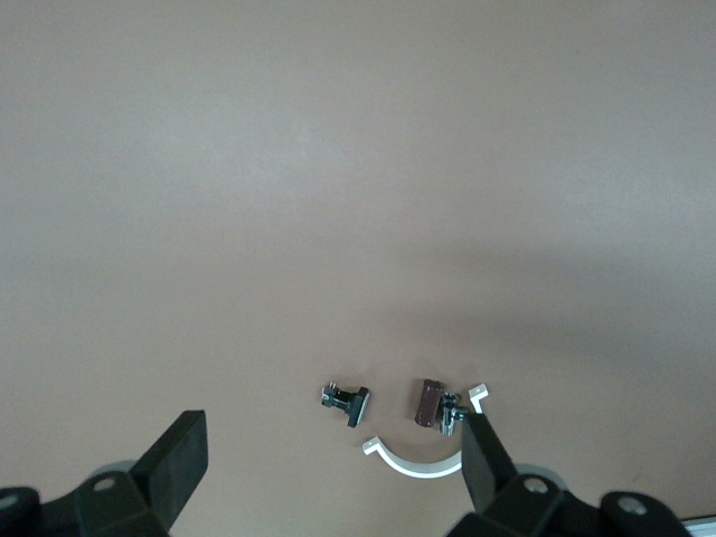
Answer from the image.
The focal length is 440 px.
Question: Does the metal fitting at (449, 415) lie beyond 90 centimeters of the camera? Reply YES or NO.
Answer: NO

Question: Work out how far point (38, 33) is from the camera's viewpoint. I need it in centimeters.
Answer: around 58.1 centimeters

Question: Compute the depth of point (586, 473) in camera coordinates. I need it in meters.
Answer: around 0.638 meters

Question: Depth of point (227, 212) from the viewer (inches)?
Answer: around 23.8 inches

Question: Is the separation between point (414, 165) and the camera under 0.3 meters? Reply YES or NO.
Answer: NO

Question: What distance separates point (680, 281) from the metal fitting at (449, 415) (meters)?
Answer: around 0.366 meters

